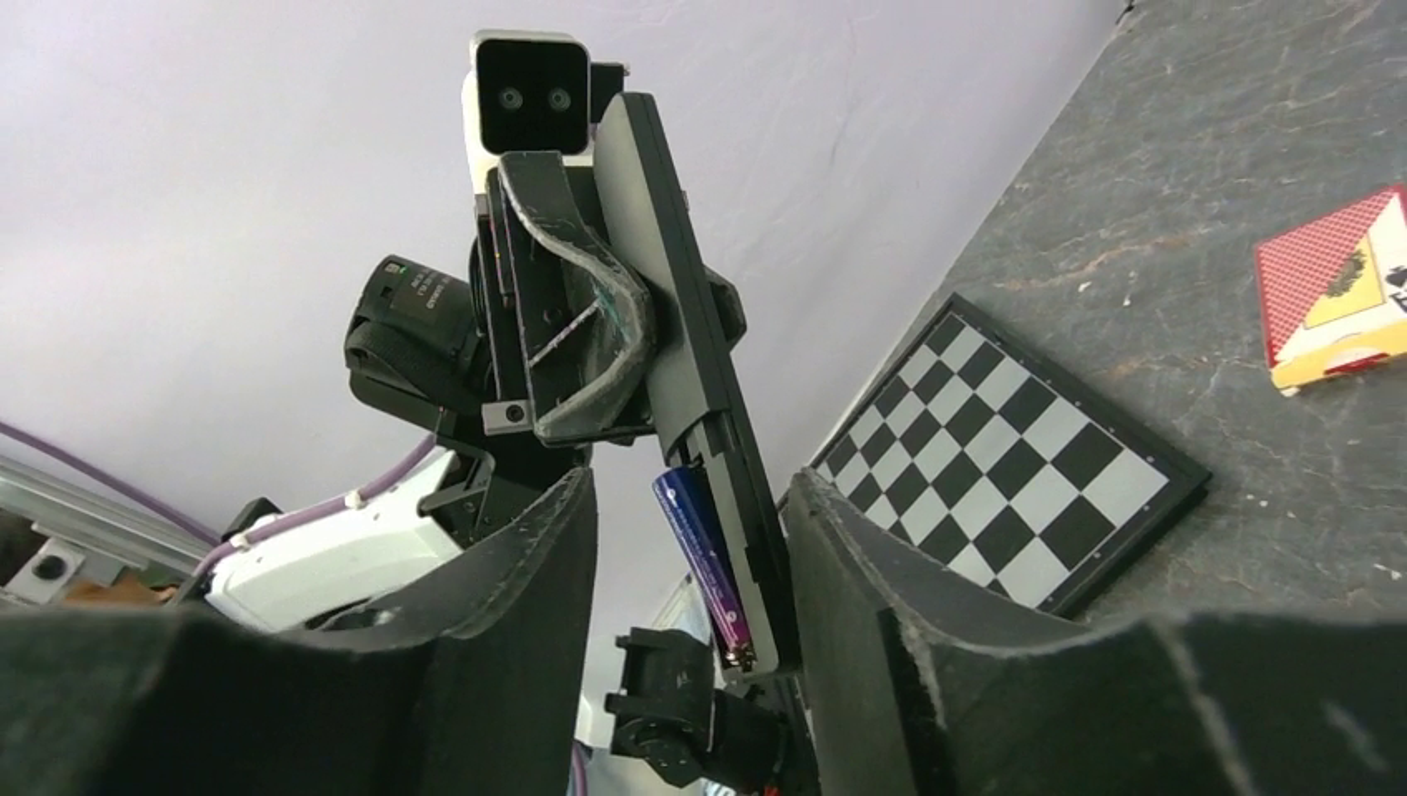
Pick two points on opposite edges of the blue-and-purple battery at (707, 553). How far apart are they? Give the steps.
Real size ≈ 4.4 cm
Endpoints: (671, 470), (752, 656)
Size in the image = sqrt((752 - 671)^2 + (656 - 470)^2) = 203 px
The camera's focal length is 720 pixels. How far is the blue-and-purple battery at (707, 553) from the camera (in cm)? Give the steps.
Distance = focal length * real size / size in the image = 720 * 4.4 / 203 = 15.6 cm
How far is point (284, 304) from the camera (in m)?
0.678
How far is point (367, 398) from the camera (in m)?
0.342
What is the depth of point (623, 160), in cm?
19.9
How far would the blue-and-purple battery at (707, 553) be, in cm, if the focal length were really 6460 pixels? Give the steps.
Distance = focal length * real size / size in the image = 6460 * 4.4 / 203 = 140.0 cm
